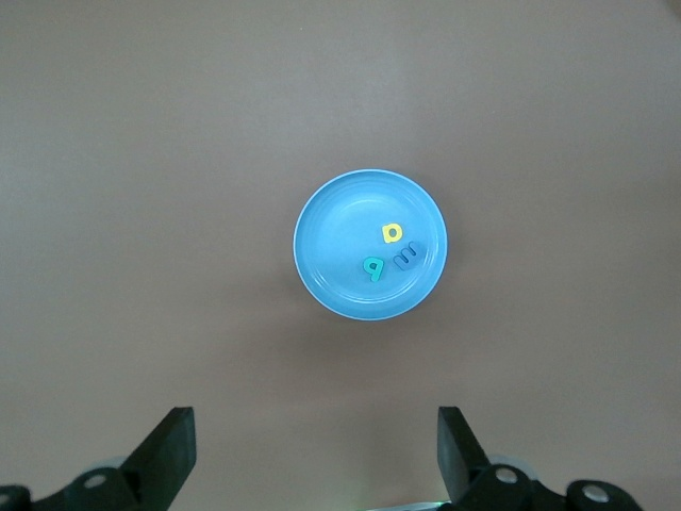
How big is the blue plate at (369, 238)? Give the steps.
True size ~ 19.5 cm
Edge pixels: (294, 244), (446, 244)
Apparent size = 446 - 294 = 152 px
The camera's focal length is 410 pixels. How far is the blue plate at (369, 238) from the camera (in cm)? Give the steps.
Depth = focal length * true size / apparent size = 410 * 19.5 / 152 = 52.6 cm
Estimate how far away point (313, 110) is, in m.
0.517
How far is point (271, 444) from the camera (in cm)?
61.1
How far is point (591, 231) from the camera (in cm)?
54.8
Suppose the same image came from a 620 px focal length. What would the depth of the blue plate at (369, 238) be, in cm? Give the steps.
Depth = focal length * true size / apparent size = 620 * 19.5 / 152 = 79.5 cm
